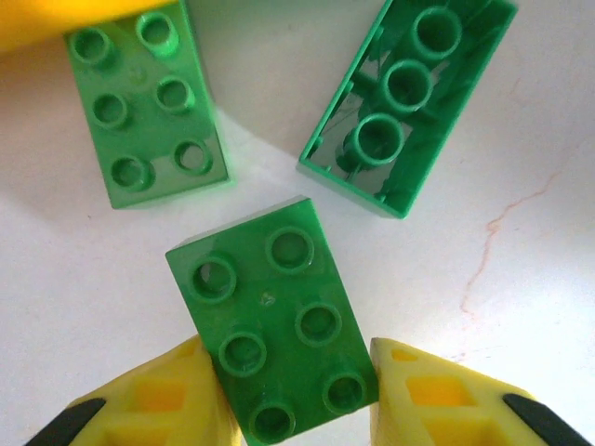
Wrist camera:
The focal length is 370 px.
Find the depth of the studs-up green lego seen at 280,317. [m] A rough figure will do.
0.07
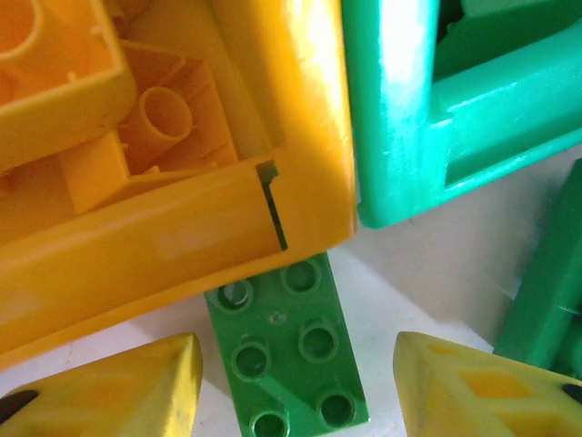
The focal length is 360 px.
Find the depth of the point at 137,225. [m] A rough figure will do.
0.06
